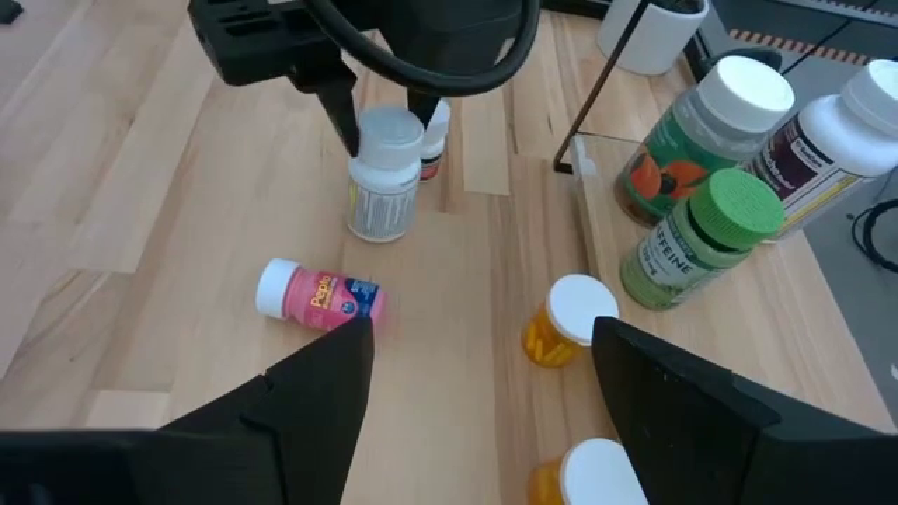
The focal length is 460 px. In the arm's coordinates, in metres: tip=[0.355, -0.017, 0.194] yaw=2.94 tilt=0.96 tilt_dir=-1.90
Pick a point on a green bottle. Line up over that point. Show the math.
Green bottle: pixel (719, 223)
Where the gripper would land: (406, 466)
Gap right in the picture ≈ 0.148 m
Gap up in the picture ≈ 0.103 m
Picture right, in the arm's axes = (cos(yaw), sin(yaw)) = (cos(2.94), sin(2.94)) = (-0.980, 0.200)
Picture up, in the arm's axes = (-sin(yaw), cos(yaw)) = (-0.200, -0.980)
Move = gap right · picture right + gap up · picture up = 0.148 · (-0.980, 0.200) + 0.103 · (-0.200, -0.980) = (-0.166, -0.071) m
New position = tip + move = (0.355, -0.017) + (-0.166, -0.071) = (0.189, -0.088) m
Length of the move = √((-0.166)² + (-0.071)²) = 0.181 m
Lined up to begin with (within 0.02 m)? 0.181 ≥ 0.02, so no
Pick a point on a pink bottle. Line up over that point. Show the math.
Pink bottle: pixel (323, 299)
Where the gripper would land: (406, 466)
Gap right in the picture ≈ -0.060 m
Gap up in the picture ≈ 0.088 m
Picture right, in the arm's axes = (cos(yaw), sin(yaw)) = (cos(2.94), sin(2.94)) = (-0.980, 0.200)
Picture up, in the arm's axes = (-sin(yaw), cos(yaw)) = (-0.200, -0.980)
Move = gap right · picture right + gap up · picture up = -0.060 · (-0.980, 0.200) + 0.088 · (-0.200, -0.980) = (0.041, -0.098) m
New position = tip + move = (0.355, -0.017) + (0.041, -0.098) = (0.396, -0.115) m
Length of the move = √(0.041² + (-0.098)²) = 0.106 m
Lined up to begin with (within 0.02 m)? 0.106 ≥ 0.02, so no
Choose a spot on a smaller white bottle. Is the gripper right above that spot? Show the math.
Smaller white bottle: pixel (438, 146)
Where the gripper would land: (406, 466)
Gap right in the picture ≈ 0.008 m
Gap up in the picture ≈ 0.223 m
Picture right, in the arm's axes = (cos(yaw), sin(yaw)) = (cos(2.94), sin(2.94)) = (-0.980, 0.200)
Picture up, in the arm's axes = (-sin(yaw), cos(yaw)) = (-0.200, -0.980)
Move = gap right · picture right + gap up · picture up = 0.008 · (-0.980, 0.200) + 0.223 · (-0.200, -0.980) = (-0.052, -0.217) m
New position = tip + move = (0.355, -0.017) + (-0.052, -0.217) = (0.303, -0.234) m
Length of the move = √((-0.052)² + (-0.217)²) = 0.223 m
Lined up (within 0.02 m)? 0.223 ≥ 0.02, so no
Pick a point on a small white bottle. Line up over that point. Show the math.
Small white bottle: pixel (385, 169)
Where the gripper would land: (406, 466)
Gap right in the picture ≈ -0.030 m
Gap up in the picture ≈ 0.164 m
Picture right, in the arm's axes = (cos(yaw), sin(yaw)) = (cos(2.94), sin(2.94)) = (-0.980, 0.200)
Picture up, in the arm's axes = (-sin(yaw), cos(yaw)) = (-0.200, -0.980)
Move = gap right · picture right + gap up · picture up = -0.030 · (-0.980, 0.200) + 0.164 · (-0.200, -0.980) = (-0.003, -0.167) m
New position = tip + move = (0.355, -0.017) + (-0.003, -0.167) = (0.352, -0.184) m
Length of the move = √((-0.003)² + (-0.167)²) = 0.167 m
Lined up to begin with (within 0.02 m)? 0.167 ≥ 0.02, so no
